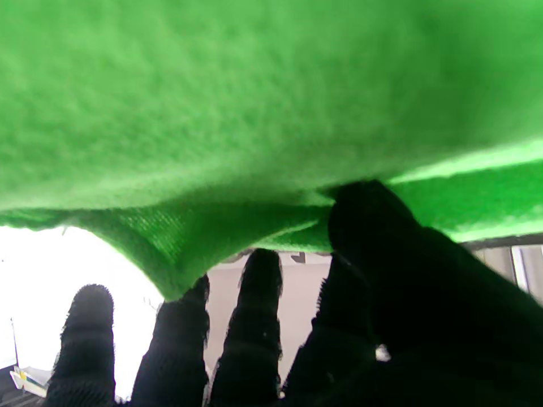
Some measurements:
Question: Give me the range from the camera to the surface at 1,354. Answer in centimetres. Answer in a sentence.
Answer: The surface at 1,354 sits 248.0 centimetres from the camera.

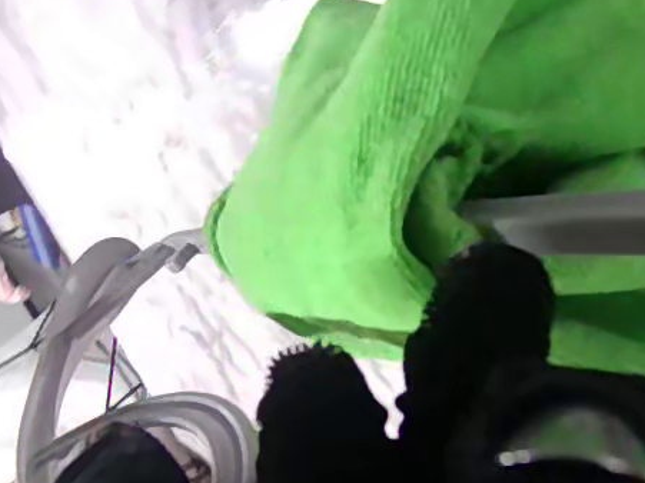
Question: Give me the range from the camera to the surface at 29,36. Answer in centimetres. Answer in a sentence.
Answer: The surface at 29,36 sits 61.7 centimetres from the camera.

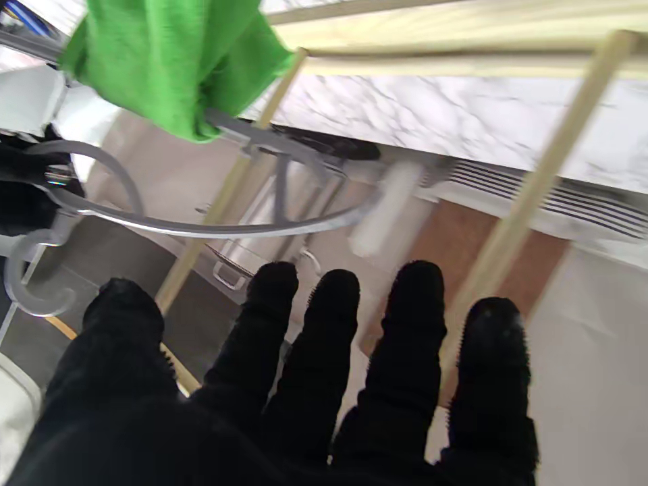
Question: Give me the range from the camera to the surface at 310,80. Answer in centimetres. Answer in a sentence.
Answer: The surface at 310,80 sits 48.8 centimetres from the camera.

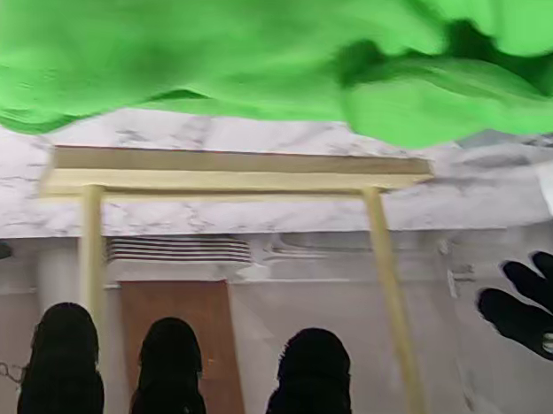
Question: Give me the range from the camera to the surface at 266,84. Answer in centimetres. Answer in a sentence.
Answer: The surface at 266,84 sits 23.3 centimetres from the camera.

